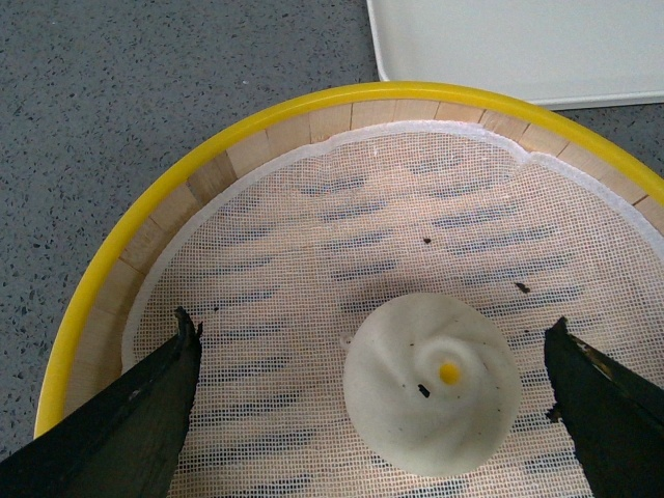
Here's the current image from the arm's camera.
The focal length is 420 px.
* **the bun seen at (431, 385) fingertip range:** 3 centimeters
* **forward gap from fingertips along the approach axis to the basket seen at (519, 47):** 20 centimeters
* **L/R of the basket seen at (519, 47) w.r.t. gripper:** right
* **the basket seen at (519, 47) vertical misalignment, end effector frame:** 5 centimeters up
